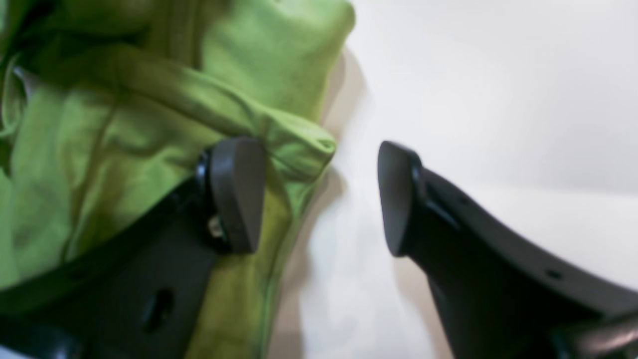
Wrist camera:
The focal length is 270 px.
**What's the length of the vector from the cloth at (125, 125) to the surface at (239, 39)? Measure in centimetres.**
5.5

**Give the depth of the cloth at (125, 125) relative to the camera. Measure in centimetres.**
10.4

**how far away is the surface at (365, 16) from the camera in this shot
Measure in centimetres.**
13.7

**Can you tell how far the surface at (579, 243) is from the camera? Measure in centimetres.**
14.5

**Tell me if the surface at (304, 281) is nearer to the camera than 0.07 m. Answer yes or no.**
No.

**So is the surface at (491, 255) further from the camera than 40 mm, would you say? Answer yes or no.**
Yes.

